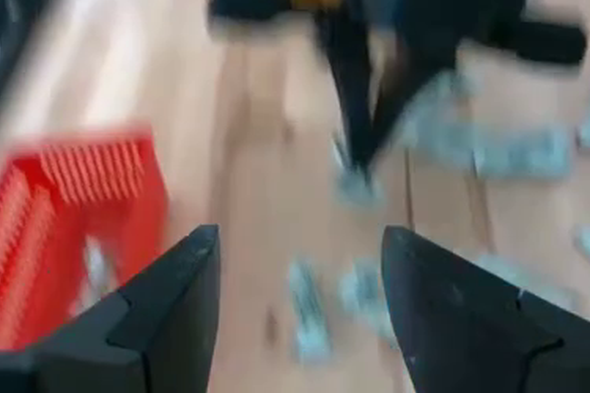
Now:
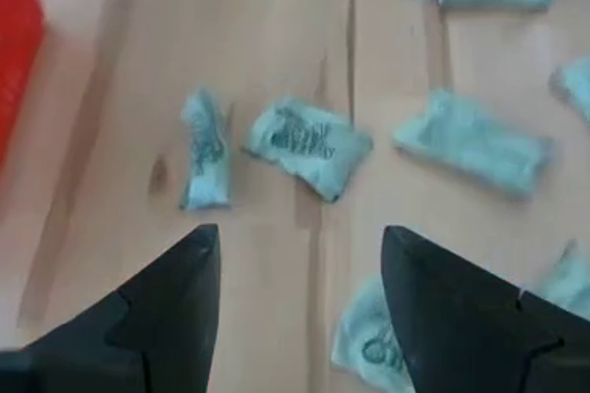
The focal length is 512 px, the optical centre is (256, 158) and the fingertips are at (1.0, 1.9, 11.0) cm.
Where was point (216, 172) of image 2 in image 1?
[319, 330]
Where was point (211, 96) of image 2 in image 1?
[306, 266]
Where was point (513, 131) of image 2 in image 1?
[544, 284]
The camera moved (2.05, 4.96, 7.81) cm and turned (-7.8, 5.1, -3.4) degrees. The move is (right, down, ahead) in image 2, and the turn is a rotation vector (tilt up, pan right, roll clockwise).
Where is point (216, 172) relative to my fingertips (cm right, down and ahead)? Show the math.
Match in image 1: (319, 330)
Lens distortion: small
Corrected for the turn = (319, 330) rotated by (7.8, -5.1, 3.4) degrees = (264, 257)
Shift in y = 257 - 172 = 85 px
Pixels from centre = 257 - 158 = 99 px
Depth = (focal length * move down - pixels from centre * move ahead) / shift = (512 * 4.96 - 99 * 7.81) / 85 = (2539.52 - 773.19) / 85 = 1766.33 / 85 = 20.8 cm
Right of the camera = (x - centre x) * depth / focal length = (216 - 256) * 20.8 / 512 = -1.6 cm
Down from the camera = (y - centre y) * depth / focal length = (172 - 158) * 20.8 / 512 = 0.6 cm
From the fingertips = (right, down, depth) - fingertips = (-1.6, 0.6, 20.8) - (1.0, 1.9, 11.0) = (-2.6, -1.3, 9.8) cm
Between the fingers? no
